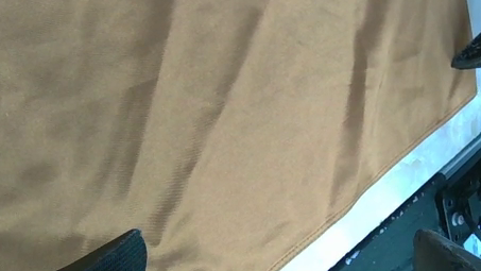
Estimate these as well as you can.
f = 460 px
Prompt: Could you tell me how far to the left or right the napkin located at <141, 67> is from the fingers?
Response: 7.2 cm to the left

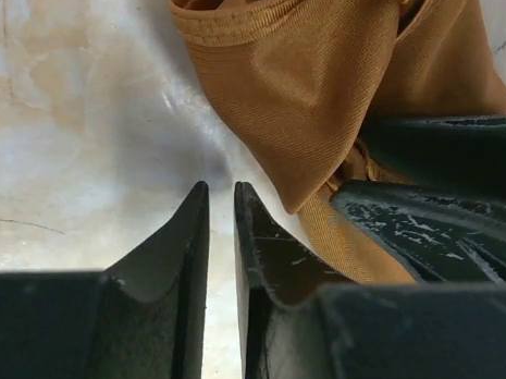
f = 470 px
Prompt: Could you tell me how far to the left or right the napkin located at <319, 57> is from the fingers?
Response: 2.4 cm to the right

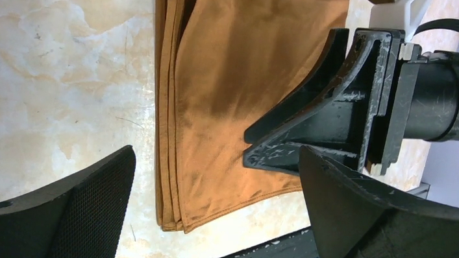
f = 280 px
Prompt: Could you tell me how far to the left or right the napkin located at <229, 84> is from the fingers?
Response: 1.2 cm to the right

